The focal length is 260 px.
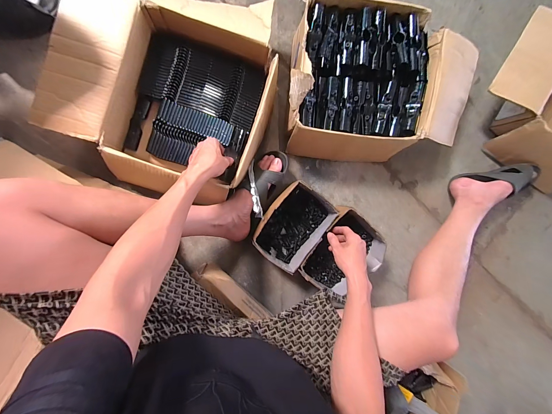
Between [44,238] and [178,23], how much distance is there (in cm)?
49.5

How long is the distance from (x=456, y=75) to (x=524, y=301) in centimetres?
73.2

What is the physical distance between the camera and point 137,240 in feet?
1.10

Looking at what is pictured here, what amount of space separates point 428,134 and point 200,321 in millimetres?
639

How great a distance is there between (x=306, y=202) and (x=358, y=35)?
415 mm

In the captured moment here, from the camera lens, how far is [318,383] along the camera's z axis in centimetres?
46.3

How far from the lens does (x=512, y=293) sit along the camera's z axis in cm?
80.9

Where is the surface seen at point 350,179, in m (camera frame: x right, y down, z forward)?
(0.212, -0.077, 0.725)

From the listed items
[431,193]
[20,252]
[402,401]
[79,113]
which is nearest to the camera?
[20,252]

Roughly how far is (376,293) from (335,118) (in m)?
0.52

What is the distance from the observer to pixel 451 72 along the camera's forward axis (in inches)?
24.19

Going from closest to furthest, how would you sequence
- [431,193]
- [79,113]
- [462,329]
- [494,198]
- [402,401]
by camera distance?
1. [79,113]
2. [402,401]
3. [494,198]
4. [431,193]
5. [462,329]

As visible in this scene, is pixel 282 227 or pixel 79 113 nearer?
pixel 79 113

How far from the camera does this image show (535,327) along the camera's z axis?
0.82 meters

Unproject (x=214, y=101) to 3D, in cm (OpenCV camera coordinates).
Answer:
(-14.5, -24.9, 60.5)

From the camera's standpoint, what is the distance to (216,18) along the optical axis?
0.56m

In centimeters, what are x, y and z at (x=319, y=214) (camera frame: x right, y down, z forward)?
(11.9, 2.0, 69.5)

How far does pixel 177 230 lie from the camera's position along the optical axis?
40.2 cm

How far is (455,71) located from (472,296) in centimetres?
68.4

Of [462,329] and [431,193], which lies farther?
[462,329]

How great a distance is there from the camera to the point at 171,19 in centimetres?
54.3

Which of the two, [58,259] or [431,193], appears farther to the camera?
[431,193]

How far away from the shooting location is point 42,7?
0.57m
